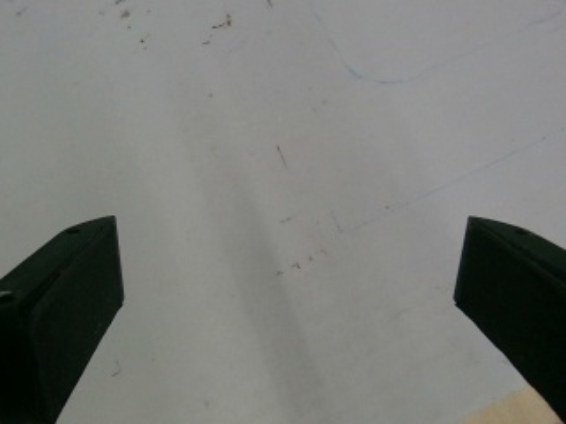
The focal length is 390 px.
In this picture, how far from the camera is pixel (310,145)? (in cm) It's 24cm away.
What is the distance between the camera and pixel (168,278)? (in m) Depth: 0.22m.
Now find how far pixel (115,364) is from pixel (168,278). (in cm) approx 6cm
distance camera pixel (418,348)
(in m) It's about 0.22m away.
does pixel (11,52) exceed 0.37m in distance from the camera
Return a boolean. False
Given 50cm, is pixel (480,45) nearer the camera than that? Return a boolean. True
